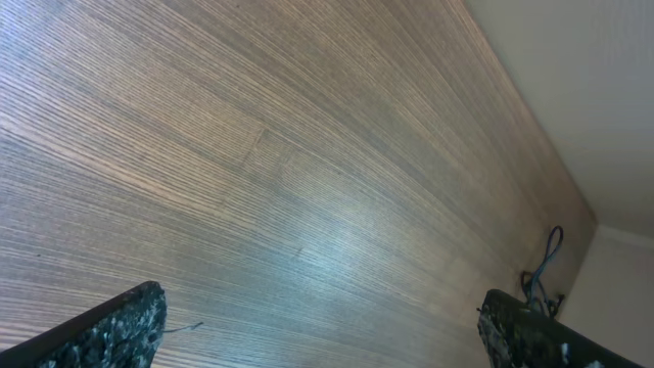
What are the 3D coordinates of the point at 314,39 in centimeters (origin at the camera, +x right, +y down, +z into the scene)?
(-1.4, -14.3, 32.4)

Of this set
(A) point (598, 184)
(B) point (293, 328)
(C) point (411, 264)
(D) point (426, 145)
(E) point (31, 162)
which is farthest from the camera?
(A) point (598, 184)

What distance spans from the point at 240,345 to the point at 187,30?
11.90 inches

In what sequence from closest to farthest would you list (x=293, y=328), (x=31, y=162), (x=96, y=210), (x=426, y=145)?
(x=31, y=162) → (x=96, y=210) → (x=293, y=328) → (x=426, y=145)

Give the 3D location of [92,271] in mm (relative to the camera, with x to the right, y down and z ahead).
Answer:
(-185, 68, 258)

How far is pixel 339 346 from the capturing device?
16.73 inches

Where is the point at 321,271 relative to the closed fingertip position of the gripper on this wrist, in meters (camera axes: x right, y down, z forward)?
(-0.007, 0.066, 0.289)

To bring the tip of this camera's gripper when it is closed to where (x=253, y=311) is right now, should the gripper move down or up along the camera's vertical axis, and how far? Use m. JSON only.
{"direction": "down", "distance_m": 0.098}

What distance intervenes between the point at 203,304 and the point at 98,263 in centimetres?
9.8

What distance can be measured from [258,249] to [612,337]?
35.51 inches

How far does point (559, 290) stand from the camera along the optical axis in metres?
0.811

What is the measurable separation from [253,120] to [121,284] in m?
0.179

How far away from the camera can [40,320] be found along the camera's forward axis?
0.805ft

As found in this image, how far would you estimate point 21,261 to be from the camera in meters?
0.233

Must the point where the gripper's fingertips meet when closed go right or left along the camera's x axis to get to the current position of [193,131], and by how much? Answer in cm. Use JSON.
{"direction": "left", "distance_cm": 11.3}

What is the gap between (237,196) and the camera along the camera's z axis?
0.312m

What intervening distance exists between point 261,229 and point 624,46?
461 mm

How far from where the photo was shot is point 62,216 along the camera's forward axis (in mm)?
241

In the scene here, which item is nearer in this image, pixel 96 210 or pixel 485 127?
pixel 96 210

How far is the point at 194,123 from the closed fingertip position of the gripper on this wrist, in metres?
0.231

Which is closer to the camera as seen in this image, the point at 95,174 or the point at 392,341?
the point at 95,174

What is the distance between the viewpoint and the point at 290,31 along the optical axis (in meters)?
0.310

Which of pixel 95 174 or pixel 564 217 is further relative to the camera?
pixel 564 217

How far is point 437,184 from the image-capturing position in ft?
1.545

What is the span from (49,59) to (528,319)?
298 mm

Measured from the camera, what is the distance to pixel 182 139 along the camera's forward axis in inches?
10.86

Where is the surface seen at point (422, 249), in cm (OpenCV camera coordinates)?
(13.7, 9.4, 48.0)
